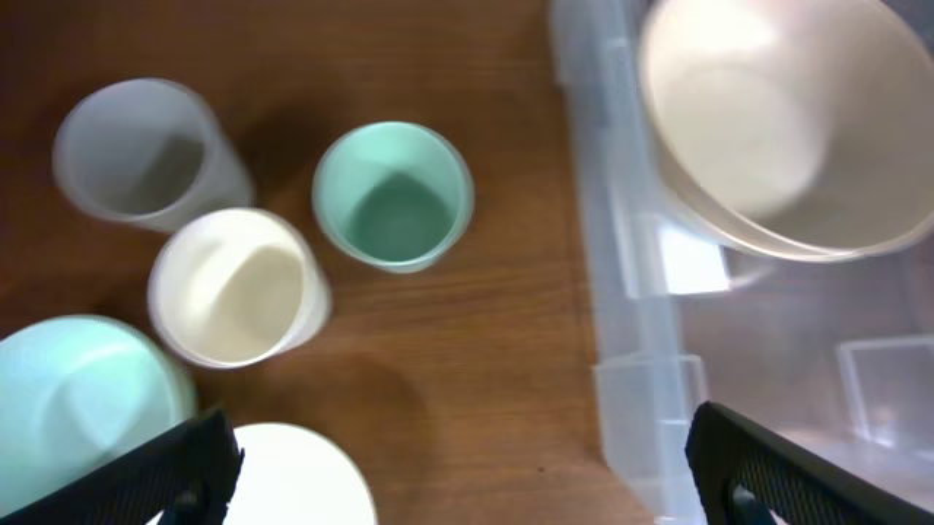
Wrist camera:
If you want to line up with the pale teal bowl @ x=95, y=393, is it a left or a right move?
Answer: left
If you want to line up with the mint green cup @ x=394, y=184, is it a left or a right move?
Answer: left
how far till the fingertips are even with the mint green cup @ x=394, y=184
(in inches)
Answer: approximately 9.1 inches
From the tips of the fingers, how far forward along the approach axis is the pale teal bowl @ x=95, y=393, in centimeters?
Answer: approximately 15.5 centimeters
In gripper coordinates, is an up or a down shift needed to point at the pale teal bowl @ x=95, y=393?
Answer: down
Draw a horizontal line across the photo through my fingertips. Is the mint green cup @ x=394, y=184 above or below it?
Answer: above
